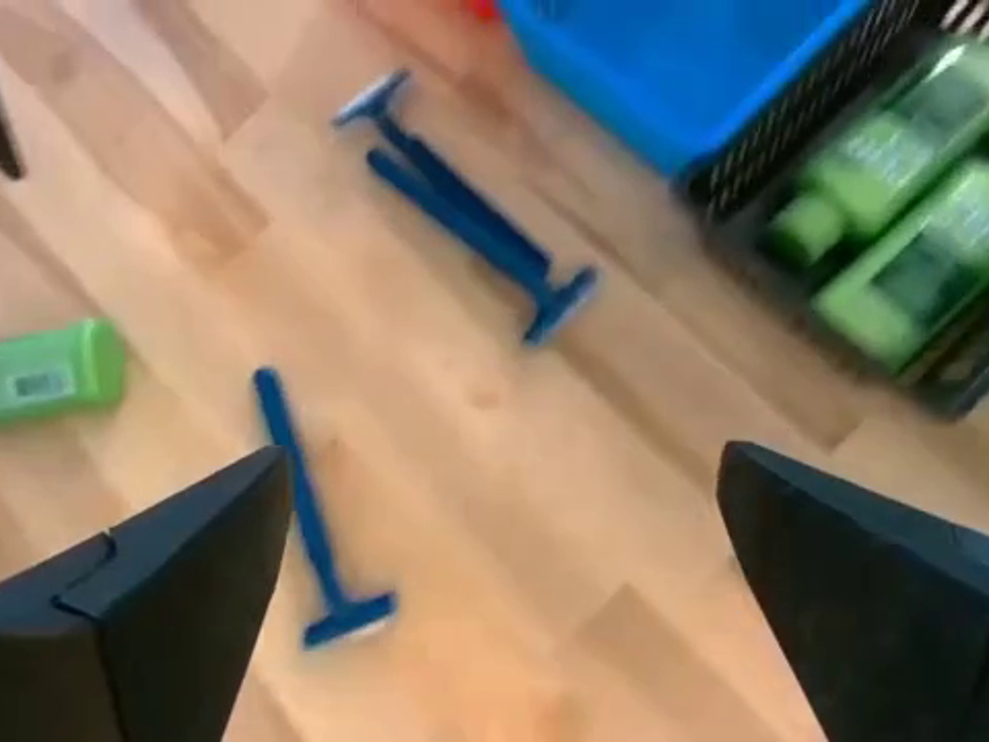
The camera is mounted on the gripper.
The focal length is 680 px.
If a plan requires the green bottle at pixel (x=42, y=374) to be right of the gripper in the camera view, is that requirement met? no
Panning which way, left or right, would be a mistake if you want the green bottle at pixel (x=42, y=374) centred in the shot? right
